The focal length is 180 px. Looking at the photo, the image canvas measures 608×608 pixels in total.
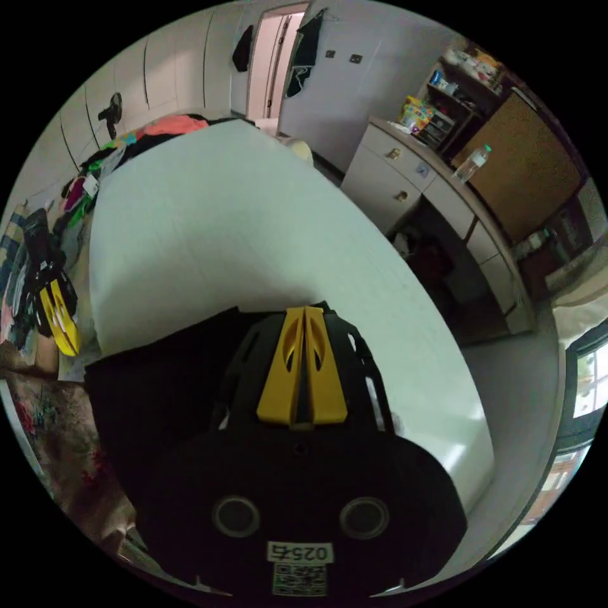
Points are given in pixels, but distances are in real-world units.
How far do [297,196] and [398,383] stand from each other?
367 mm

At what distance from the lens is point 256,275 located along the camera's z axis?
23.4 centimetres

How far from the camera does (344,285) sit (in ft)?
0.869

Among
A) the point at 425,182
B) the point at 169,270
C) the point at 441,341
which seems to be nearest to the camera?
the point at 169,270

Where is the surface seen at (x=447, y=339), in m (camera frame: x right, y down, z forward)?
(0.279, 0.058, 0.289)

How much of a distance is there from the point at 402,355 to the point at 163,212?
18.75 inches

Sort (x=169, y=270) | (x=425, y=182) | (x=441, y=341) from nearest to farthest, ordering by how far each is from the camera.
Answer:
(x=169, y=270), (x=441, y=341), (x=425, y=182)

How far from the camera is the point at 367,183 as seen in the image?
3.192 ft

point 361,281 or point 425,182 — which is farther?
point 425,182

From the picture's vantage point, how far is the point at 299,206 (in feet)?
0.959

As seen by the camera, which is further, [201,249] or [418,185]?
[418,185]

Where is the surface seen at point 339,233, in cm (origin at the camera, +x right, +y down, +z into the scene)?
(5.7, -13.5, 29.4)

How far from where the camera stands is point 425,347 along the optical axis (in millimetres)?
272

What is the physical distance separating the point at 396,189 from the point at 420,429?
1174 mm

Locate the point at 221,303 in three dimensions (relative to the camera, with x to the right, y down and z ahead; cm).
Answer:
(-10.9, -1.0, 21.1)

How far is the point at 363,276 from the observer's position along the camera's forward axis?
0.915 feet

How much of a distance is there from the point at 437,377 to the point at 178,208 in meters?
0.558

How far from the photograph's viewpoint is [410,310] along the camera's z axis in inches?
11.19

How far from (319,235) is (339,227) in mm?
48

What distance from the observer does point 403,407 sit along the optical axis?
0.231 metres

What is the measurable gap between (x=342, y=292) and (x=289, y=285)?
0.079 m

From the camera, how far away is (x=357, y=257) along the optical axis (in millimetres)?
288

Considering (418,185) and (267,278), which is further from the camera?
(418,185)
